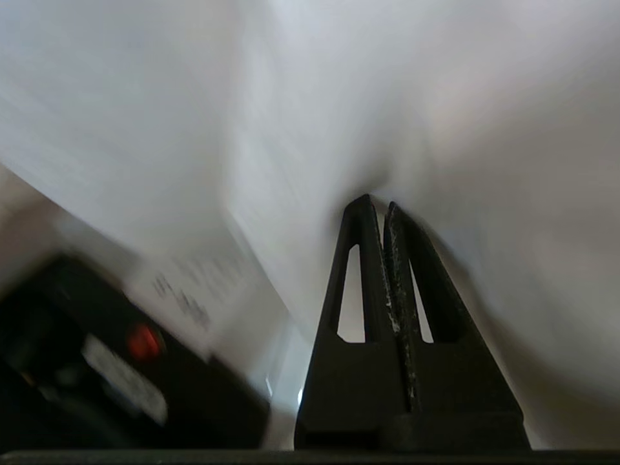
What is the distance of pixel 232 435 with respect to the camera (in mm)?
361

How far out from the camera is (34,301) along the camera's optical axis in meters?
0.448

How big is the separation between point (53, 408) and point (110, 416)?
4.5cm

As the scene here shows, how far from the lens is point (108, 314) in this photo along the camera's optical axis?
412 millimetres

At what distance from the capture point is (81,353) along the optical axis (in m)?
0.416

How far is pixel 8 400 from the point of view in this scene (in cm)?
35.7

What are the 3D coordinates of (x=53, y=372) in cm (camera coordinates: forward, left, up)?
(42.1, 24.1, -13.3)

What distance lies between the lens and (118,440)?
0.385m

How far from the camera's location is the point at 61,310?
433 millimetres

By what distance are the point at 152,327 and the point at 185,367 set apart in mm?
49

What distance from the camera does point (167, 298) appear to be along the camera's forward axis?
396mm

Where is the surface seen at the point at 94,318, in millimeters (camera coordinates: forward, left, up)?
(417, 202, -81)

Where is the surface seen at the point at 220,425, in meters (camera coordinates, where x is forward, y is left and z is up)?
(0.365, 0.075, -0.165)

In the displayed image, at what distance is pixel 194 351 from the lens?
1.255 ft
